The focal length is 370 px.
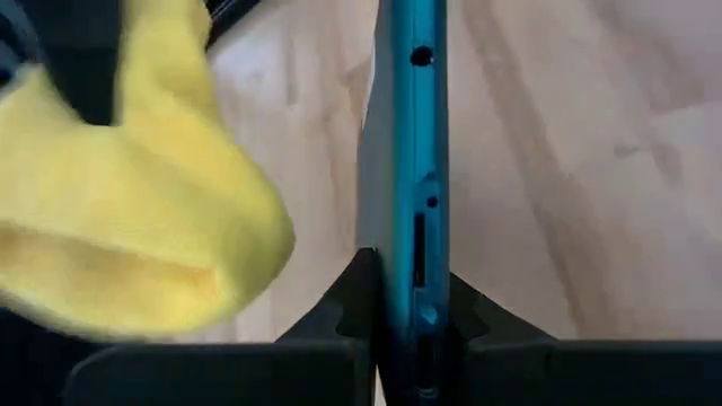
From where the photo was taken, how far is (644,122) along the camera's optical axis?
168 mm

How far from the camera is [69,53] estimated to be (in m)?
0.12

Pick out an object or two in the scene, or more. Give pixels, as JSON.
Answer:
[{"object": "cloth", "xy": [125, 214]}]

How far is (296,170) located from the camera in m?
0.30

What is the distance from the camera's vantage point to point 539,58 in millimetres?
206

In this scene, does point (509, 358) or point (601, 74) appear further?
point (601, 74)

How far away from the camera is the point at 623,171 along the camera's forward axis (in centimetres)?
16.8

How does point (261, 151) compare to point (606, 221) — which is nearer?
point (606, 221)

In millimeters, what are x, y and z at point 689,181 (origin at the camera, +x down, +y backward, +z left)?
(-10, -153, -139)

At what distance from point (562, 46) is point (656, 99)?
5.6 cm

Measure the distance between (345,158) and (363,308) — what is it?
0.21 meters

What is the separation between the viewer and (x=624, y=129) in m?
0.17

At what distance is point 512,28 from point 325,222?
17.4cm

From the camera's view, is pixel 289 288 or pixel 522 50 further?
pixel 289 288

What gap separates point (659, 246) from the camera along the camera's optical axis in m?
0.15

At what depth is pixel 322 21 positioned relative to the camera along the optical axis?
336 mm

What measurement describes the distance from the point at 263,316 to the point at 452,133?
0.624 feet

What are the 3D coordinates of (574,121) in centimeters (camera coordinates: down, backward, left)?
(-4.3, -18.6, -10.9)
